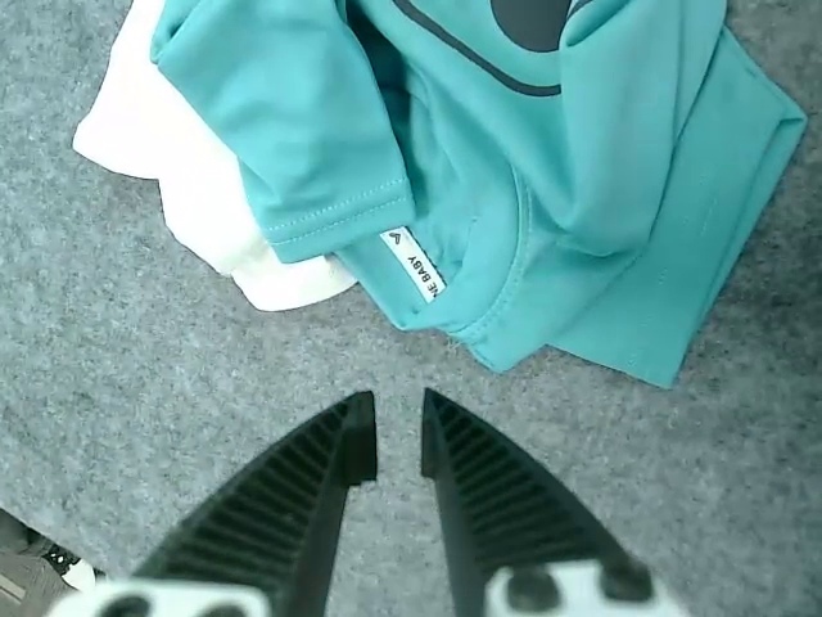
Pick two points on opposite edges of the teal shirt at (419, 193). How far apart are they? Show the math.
Actual size: about 23.0 cm
Edge pixels: (161, 193), (772, 193)
Size in the image = 772 - 161 = 611 px
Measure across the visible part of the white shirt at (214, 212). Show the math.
Actual size: about 13.6 cm
Edge pixels: (109, 61), (282, 310)
Size in the image = sqrt((282 - 109)^2 + (310 - 61)^2) = 303 px
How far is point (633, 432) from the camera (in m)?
0.231
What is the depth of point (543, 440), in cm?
23.8
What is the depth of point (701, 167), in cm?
21.4
